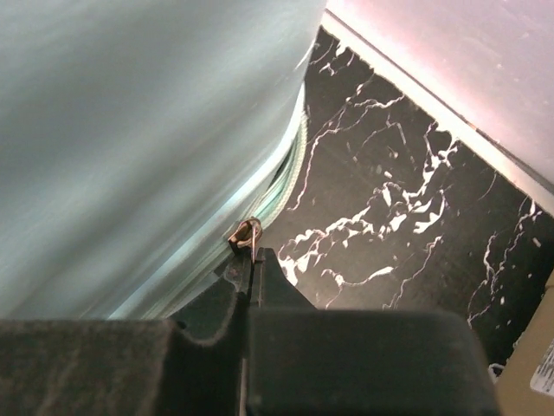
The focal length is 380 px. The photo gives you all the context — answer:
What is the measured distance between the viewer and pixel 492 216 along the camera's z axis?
28.0cm

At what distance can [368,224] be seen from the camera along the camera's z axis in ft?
0.877

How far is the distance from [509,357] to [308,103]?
0.228m

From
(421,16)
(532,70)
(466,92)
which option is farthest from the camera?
(466,92)

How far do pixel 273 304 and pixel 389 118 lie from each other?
23.8 cm

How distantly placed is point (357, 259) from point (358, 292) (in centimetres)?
2.2

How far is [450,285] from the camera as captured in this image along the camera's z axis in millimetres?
264

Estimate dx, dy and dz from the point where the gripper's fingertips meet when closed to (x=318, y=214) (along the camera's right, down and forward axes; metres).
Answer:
(0.038, -0.015, 0.116)

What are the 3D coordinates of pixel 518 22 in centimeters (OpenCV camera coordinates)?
(15.0, -11.5, 23.1)

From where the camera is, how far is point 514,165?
0.967ft

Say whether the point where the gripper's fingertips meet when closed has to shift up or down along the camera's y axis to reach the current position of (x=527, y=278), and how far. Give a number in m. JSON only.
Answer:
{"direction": "down", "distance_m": 0.032}

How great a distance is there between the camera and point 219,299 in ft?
0.297

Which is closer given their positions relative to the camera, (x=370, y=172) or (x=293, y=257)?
(x=293, y=257)

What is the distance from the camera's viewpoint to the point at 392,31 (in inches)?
11.64

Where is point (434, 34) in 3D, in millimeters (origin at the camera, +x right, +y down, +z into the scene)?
(116, -127, 274)

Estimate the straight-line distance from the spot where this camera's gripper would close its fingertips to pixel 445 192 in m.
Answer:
0.190

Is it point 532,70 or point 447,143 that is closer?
point 532,70

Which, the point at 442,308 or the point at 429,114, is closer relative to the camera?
the point at 442,308

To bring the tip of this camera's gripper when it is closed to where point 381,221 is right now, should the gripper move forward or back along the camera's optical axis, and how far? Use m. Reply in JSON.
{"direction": "forward", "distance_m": 0.120}

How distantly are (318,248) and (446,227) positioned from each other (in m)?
0.097

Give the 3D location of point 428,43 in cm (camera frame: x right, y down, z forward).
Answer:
(11.4, -12.4, 28.4)

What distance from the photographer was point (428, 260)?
0.266m

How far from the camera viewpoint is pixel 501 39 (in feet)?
0.808

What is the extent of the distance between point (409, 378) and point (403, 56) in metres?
0.317

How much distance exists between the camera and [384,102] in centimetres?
29.1

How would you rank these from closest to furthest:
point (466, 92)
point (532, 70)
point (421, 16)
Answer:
point (532, 70) → point (421, 16) → point (466, 92)

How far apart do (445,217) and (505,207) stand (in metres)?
0.051
